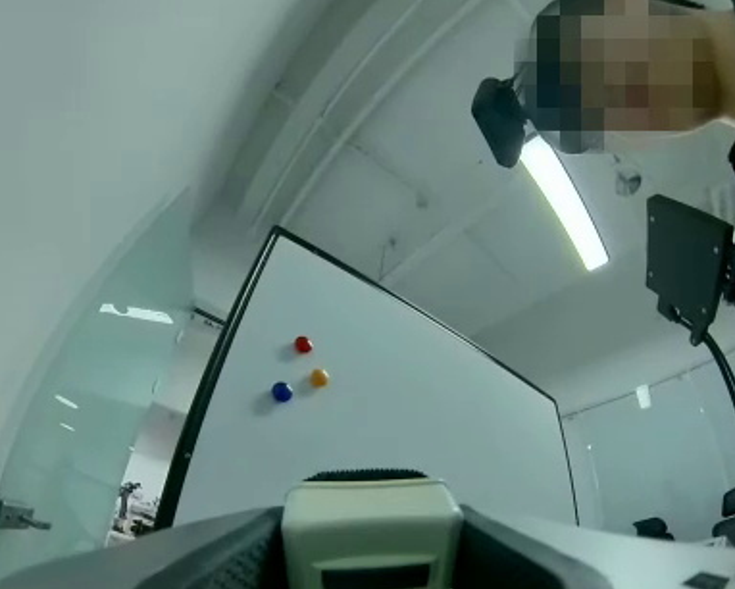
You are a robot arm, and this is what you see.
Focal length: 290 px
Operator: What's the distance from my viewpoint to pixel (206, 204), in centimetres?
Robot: 208.5
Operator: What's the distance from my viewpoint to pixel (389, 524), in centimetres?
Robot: 7.3
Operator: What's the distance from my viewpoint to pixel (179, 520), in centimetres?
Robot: 21.4
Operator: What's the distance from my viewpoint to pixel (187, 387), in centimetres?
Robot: 254.4
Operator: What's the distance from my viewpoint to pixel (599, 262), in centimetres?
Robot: 186.2
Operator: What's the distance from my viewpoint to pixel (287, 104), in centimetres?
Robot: 189.2
